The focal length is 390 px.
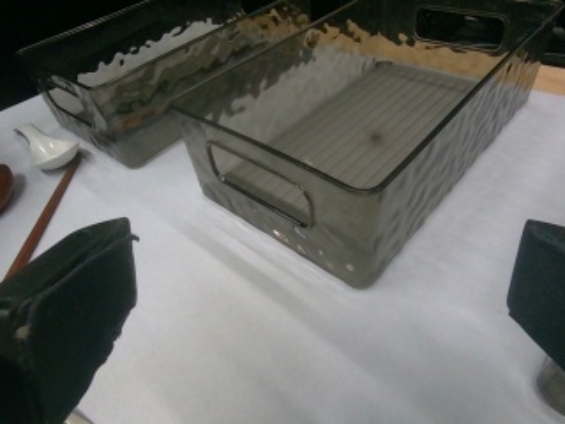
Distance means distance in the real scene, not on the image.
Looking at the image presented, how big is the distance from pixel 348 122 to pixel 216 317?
20.4cm

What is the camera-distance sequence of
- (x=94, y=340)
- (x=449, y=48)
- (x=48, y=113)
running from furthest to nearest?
(x=48, y=113) > (x=449, y=48) > (x=94, y=340)

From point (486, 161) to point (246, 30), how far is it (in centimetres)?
23.7

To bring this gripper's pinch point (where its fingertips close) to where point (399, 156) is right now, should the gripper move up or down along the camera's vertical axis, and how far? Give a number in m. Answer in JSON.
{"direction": "up", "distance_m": 0.049}

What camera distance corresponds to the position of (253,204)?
0.787 ft

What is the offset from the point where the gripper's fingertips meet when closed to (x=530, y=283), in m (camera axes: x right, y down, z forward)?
(0.042, 0.008, -0.035)

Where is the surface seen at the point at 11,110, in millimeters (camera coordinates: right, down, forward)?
(-312, -117, 438)

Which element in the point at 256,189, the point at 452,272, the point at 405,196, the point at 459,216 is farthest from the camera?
the point at 256,189

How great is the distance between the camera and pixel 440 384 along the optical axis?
17.7 cm

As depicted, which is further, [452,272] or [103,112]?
[103,112]

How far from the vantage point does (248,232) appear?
0.850 feet

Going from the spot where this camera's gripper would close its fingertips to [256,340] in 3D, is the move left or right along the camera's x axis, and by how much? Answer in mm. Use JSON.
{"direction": "left", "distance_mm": 22}

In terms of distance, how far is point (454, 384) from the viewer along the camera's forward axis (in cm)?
17.6

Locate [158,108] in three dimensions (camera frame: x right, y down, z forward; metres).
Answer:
(-0.103, -0.086, 0.317)

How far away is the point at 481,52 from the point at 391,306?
26.3 centimetres

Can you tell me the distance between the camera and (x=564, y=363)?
0.241 ft

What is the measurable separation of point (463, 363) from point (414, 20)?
0.315m

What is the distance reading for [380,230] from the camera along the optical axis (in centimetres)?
19.0

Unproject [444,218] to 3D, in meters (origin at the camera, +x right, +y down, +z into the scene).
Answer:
(0.104, 0.004, 0.248)

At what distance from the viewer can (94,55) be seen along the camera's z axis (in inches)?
15.93

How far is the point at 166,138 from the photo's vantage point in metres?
0.336

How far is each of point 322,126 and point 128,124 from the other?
0.528ft

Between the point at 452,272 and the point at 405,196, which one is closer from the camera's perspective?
the point at 405,196

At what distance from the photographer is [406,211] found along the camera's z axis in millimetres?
209

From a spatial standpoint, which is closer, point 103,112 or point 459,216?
point 459,216

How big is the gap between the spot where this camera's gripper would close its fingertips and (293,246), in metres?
0.126

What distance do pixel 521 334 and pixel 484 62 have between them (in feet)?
0.843
